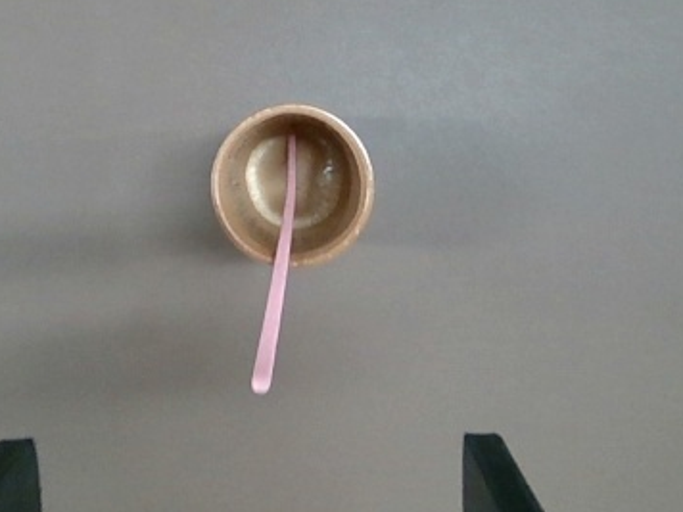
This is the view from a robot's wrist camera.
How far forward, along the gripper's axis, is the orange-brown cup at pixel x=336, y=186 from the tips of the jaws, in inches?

approximately 12.4 in

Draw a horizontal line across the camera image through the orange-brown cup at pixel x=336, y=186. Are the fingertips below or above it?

below

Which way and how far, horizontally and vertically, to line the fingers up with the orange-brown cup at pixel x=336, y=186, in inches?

right: 1.5 in, up: 0.8 in

